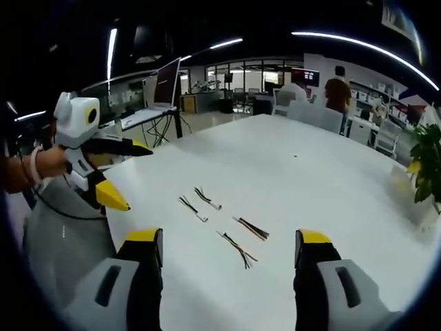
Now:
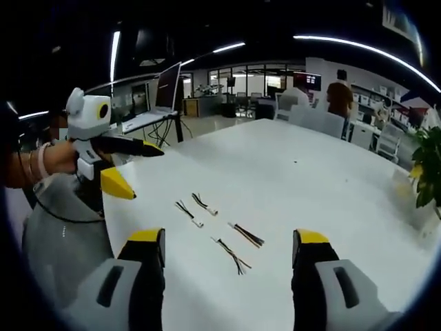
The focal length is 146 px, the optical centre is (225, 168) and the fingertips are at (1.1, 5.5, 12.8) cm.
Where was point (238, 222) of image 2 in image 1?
[242, 216]
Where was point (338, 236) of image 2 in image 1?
[338, 230]
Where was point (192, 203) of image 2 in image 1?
[195, 197]
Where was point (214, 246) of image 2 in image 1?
[219, 240]
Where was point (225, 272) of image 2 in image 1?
[230, 266]
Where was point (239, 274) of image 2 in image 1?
[246, 267]
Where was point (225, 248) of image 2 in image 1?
[231, 242]
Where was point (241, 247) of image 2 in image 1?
[246, 240]
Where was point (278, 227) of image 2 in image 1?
[281, 223]
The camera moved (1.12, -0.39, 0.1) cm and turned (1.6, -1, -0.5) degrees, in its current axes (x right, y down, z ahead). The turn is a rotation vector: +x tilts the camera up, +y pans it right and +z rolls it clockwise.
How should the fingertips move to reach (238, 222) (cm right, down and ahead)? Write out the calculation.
In image 1: (242, 216)
Lens distortion: small
Corrected for the turn = (242, 216) rotated by (-1.6, 1, 0.5) degrees = (244, 221)
Parallax in x = 244 - 238 = 6 px, too small to triangulate
Depth ≈ 27.9 cm
Right of the camera ≈ 2.7 cm
Down from the camera ≈ 10.9 cm
From the fingertips = (right, down, depth) - fingertips = (2.7, 10.9, 27.9) - (1.1, 5.5, 12.8) = (1.6, 5.4, 15.1) cm
Between the fingers? no
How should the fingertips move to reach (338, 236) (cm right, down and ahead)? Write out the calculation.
In image 1: (338, 230)
Lens distortion: too large to triangulate
Depth ≈ 21.2 cm
Right of the camera ≈ 23.9 cm
Down from the camera ≈ 14.4 cm
From the fingertips = (right, down, depth) - fingertips = (23.9, 14.4, 21.2) - (1.1, 5.5, 12.8) = (22.8, 8.9, 8.4) cm
Between the fingers? no
